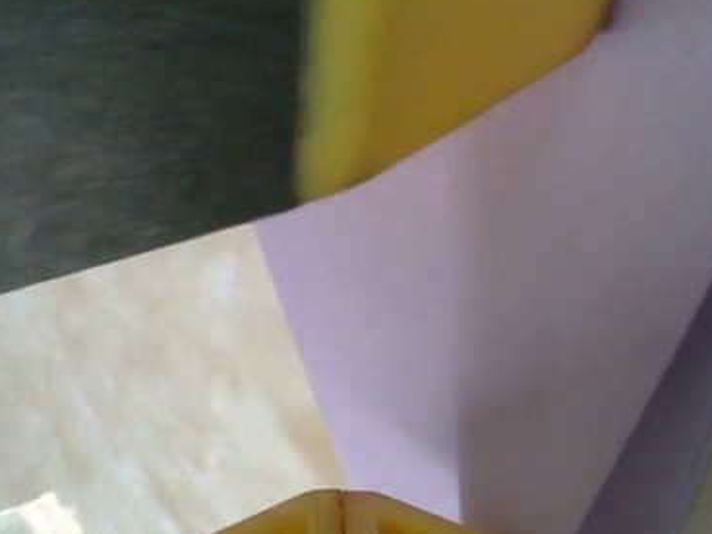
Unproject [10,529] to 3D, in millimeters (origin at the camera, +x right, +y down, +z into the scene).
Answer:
(-121, 92, 264)

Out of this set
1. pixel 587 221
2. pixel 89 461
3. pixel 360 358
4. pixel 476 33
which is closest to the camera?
pixel 476 33

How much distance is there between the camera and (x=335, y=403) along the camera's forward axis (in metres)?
0.124

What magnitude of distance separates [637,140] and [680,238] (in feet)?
0.037

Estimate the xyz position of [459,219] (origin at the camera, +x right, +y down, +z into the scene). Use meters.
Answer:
(0.013, -0.006, 0.099)

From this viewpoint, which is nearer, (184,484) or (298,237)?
(298,237)

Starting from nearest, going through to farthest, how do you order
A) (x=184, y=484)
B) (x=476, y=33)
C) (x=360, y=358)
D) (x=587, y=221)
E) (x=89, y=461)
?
(x=476, y=33) → (x=587, y=221) → (x=360, y=358) → (x=184, y=484) → (x=89, y=461)

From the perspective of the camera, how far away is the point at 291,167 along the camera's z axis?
6.1cm

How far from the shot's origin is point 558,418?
9.5cm

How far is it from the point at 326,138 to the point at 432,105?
0.034 feet

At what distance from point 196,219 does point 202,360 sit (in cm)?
9.3

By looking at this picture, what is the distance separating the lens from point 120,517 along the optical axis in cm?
19.4

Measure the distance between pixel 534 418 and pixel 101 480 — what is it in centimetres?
13.9

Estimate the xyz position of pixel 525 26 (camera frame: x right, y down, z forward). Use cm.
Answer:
(1.5, -2.2, 6.9)

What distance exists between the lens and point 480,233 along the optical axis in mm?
97

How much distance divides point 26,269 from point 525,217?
5.7 centimetres

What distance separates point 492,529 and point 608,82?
61mm

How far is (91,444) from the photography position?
0.650ft

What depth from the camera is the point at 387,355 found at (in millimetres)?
114

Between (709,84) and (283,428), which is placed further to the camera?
(283,428)

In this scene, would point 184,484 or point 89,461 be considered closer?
point 184,484

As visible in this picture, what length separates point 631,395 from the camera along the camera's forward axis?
87mm

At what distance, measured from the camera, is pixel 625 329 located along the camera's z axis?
0.282 feet
